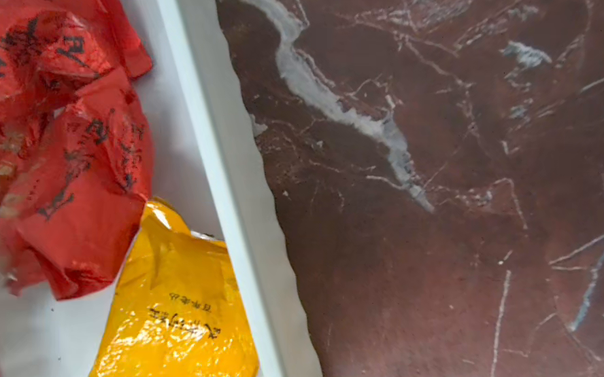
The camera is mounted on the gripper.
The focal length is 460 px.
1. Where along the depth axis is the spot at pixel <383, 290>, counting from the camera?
0.180 m
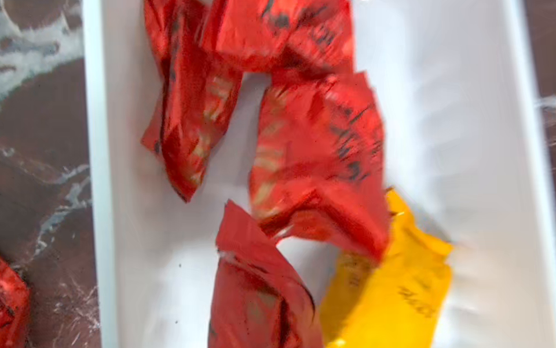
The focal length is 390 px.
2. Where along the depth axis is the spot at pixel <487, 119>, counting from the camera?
0.169 m
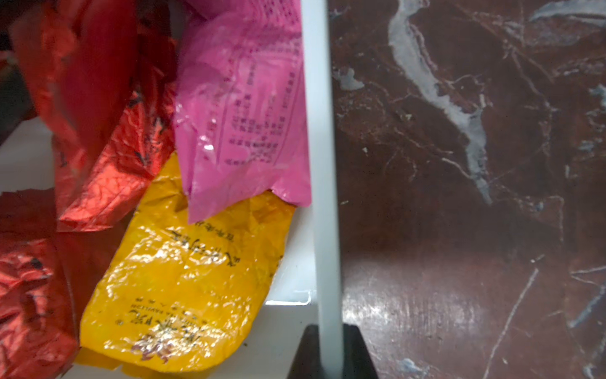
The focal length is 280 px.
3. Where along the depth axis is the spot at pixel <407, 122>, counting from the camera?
0.124 m
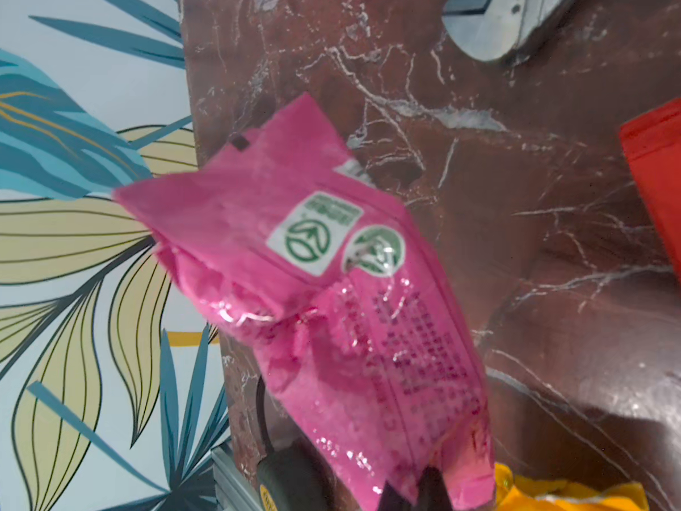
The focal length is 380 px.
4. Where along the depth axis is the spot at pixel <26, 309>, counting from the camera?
0.390 m
